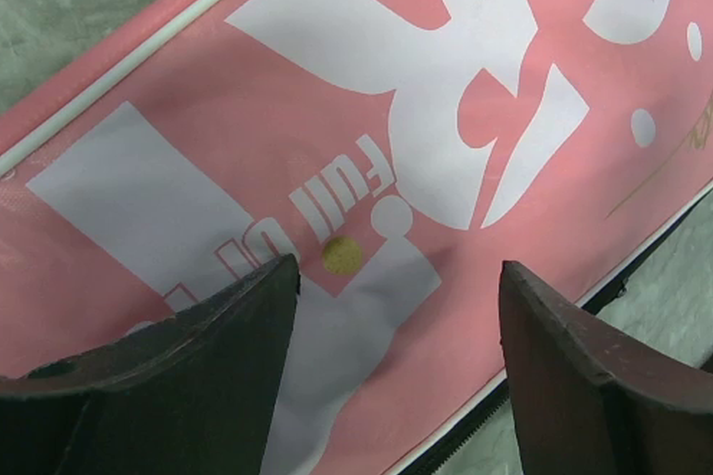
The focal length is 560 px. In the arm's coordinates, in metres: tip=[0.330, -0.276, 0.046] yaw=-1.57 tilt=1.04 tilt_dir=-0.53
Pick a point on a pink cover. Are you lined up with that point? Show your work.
Pink cover: pixel (513, 55)
Where the gripper would land if it went straight down: (354, 262)
Error right in the image ≈ 0.053 m
Error up in the image ≈ 0.064 m
Image right, in the arm's axes = (cos(yaw), sin(yaw)) = (cos(-1.57), sin(-1.57)) = (0.001, -1.000)
Image up, in the arm's axes = (-sin(yaw), cos(yaw)) = (1.000, 0.001)
Move = error right · image right + error up · image up = 0.053 · (0.001, -1.000) + 0.064 · (1.000, 0.001) = (0.064, -0.053) m
Goal = tip + move = (0.330, -0.276) + (0.064, -0.053) = (0.394, -0.329) m
Distance to move = √(0.064² + (-0.053)²) = 0.083 m
Lined up (within 0.02 m)? 0.083 ≥ 0.02, so no
